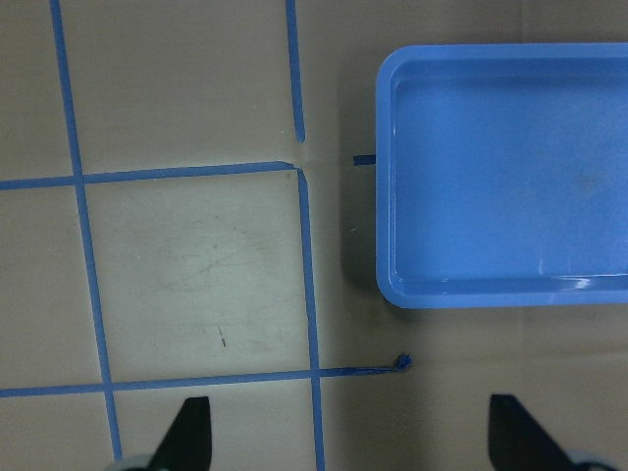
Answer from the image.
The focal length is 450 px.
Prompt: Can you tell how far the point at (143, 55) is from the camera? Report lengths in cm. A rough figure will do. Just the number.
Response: 47

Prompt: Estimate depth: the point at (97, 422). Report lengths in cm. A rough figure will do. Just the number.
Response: 53

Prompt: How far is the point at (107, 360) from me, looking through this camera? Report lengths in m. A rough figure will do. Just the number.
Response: 0.52

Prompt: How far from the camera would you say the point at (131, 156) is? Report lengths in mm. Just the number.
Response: 485

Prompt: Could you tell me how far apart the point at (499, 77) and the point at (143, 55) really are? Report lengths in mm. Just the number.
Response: 370

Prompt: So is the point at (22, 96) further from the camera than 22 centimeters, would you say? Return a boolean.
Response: True

